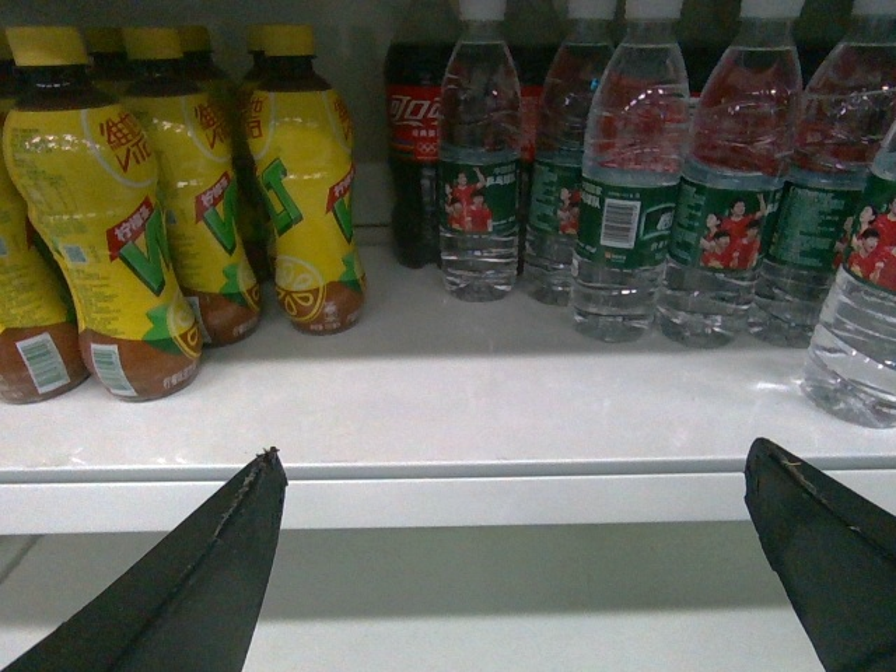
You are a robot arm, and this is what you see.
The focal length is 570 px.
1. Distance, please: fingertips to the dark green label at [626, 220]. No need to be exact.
approximately 0.30 m
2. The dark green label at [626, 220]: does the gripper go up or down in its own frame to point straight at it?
down
